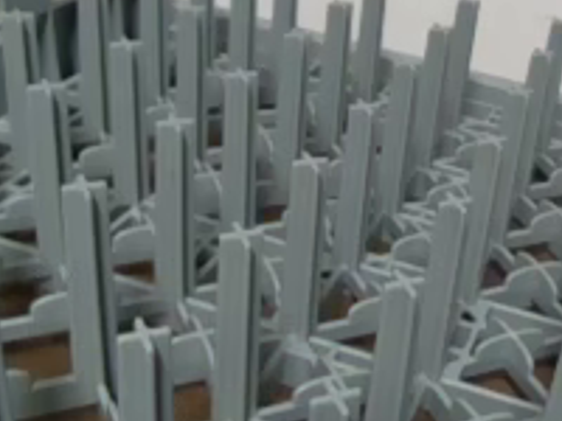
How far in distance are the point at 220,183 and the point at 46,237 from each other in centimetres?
8.1

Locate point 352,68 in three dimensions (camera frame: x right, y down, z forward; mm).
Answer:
(44, -82, 535)

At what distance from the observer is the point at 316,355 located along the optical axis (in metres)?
0.351

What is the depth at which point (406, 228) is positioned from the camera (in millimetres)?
436

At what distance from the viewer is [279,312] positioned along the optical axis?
1.169 feet

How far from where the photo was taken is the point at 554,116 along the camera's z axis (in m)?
0.532

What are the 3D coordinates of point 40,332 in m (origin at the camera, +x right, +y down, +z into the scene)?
(-0.087, 0.046, 0.363)

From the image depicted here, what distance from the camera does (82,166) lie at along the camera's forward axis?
46.6cm

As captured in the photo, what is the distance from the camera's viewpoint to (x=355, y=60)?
1.743ft

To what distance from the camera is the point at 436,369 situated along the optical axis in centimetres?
33.8

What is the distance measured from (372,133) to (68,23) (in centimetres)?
22.1

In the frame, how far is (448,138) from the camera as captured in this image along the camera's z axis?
1.668 ft

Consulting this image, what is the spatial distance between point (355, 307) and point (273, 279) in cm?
3.6

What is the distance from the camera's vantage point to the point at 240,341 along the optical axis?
29.8 centimetres

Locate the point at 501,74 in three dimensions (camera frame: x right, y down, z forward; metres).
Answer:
(0.152, -0.093, 0.611)

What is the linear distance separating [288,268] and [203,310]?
4.3cm

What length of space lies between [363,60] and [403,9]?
0.369ft
